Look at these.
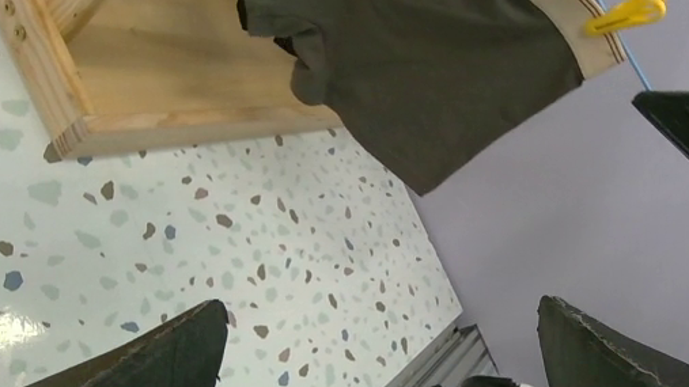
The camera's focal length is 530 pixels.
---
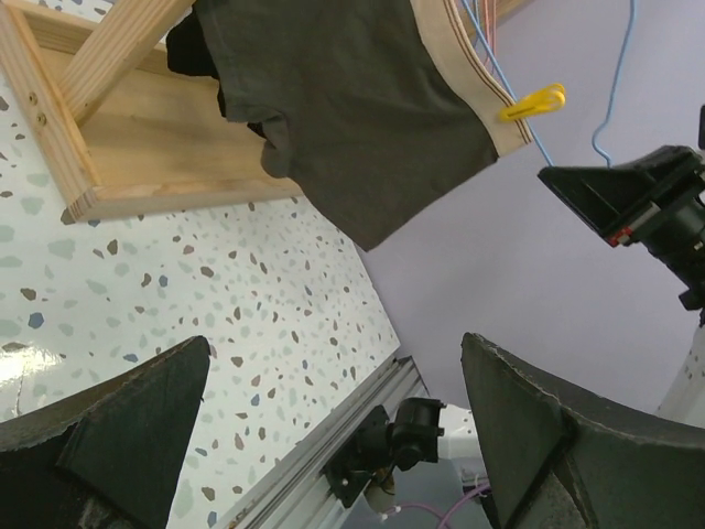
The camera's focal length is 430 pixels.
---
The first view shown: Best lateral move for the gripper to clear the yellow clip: left.
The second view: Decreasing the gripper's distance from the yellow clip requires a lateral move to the right.
